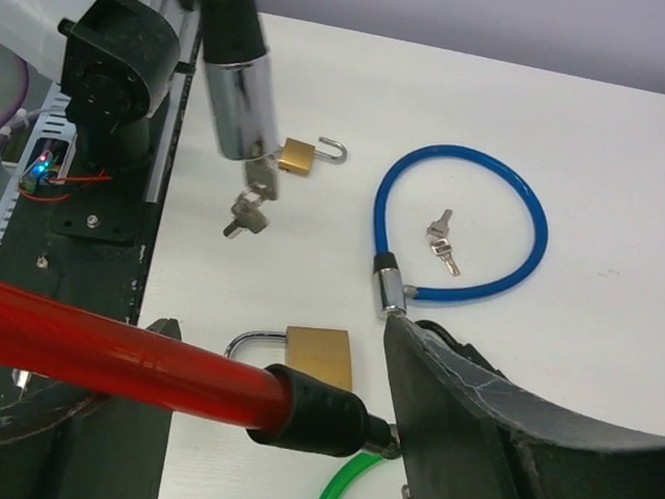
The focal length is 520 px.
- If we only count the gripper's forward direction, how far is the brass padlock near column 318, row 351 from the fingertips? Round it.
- 0.12 m
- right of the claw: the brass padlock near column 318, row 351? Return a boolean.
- true
